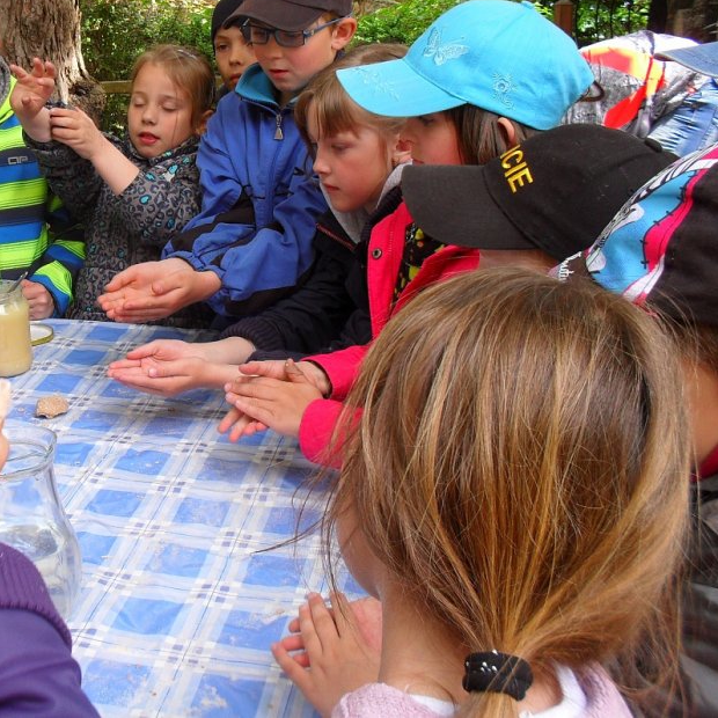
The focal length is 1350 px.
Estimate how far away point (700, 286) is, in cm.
102.2
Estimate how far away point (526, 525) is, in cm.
93.6
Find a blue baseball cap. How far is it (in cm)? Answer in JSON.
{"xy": [480, 67], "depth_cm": 146.2}
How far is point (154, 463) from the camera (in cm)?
141.9
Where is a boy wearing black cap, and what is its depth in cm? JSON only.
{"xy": [478, 218], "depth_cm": 128.1}
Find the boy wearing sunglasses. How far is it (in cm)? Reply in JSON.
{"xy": [253, 154], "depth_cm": 191.3}
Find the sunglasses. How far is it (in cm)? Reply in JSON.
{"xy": [281, 35], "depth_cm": 186.5}
